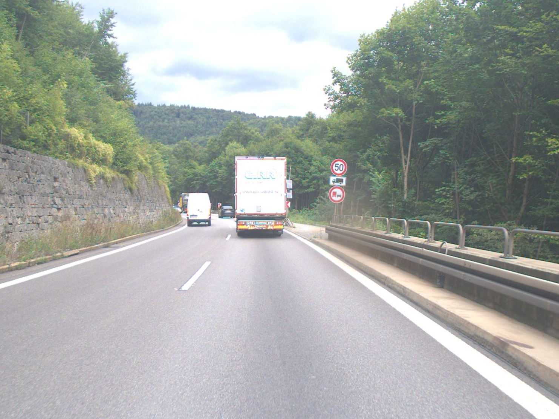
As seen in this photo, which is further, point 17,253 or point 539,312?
point 17,253

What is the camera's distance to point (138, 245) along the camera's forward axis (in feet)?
83.5

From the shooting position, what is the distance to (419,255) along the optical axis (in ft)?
41.0

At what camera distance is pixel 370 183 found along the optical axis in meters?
63.8

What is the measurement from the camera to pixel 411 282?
11.3 m

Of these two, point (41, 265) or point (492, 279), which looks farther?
point (41, 265)

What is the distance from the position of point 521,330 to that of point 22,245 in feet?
43.3

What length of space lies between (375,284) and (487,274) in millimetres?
3847

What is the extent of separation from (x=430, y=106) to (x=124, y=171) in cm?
1821

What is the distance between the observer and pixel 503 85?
23.6m

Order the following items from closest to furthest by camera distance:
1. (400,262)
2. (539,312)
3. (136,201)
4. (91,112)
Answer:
(539,312)
(400,262)
(91,112)
(136,201)

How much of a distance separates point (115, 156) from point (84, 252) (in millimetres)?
15226

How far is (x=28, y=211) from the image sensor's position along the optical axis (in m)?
19.2

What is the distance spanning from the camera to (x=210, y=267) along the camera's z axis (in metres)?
16.0

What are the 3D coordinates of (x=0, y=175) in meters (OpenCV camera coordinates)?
(-8.02, -0.95, 17.62)

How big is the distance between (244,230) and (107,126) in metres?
11.8

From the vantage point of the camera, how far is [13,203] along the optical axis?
59.1 ft

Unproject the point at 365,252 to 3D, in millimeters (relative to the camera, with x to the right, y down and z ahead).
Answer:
(2696, 1271, 19075)

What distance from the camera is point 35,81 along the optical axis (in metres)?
24.0

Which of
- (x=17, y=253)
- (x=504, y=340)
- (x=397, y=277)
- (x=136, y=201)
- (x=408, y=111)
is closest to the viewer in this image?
(x=504, y=340)

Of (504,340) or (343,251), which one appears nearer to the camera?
(504,340)

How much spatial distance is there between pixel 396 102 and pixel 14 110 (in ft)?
57.2

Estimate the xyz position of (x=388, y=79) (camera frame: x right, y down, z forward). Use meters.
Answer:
(5.43, -6.17, 30.40)
